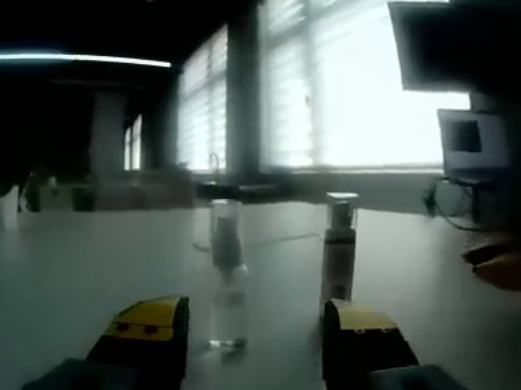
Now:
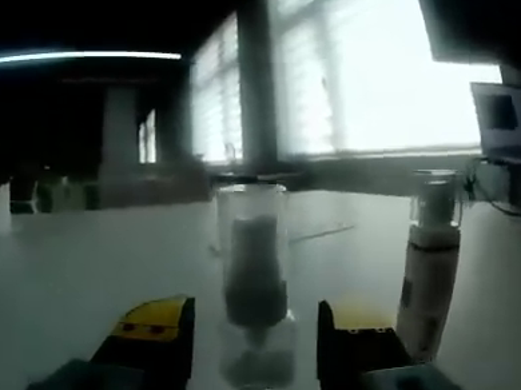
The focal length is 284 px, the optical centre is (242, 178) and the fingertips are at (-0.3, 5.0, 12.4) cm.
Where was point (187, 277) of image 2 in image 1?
[177, 280]
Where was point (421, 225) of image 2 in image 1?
[330, 227]
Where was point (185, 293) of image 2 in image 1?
[177, 293]
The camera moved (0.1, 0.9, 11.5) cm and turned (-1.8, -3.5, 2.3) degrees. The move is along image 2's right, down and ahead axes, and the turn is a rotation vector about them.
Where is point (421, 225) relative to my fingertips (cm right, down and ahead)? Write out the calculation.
Match in image 1: (330, 227)
Lens distortion: too large to triangulate
Estimated depth ≈ 13.2 cm
Right of the camera ≈ 9.8 cm
Down from the camera ≈ 2.6 cm
Offset = (right, down, depth) - fingertips = (9.8, 2.6, 13.2) - (-0.3, 5.0, 12.4) = (10.1, -2.4, 0.8) cm
Between the fingers? no
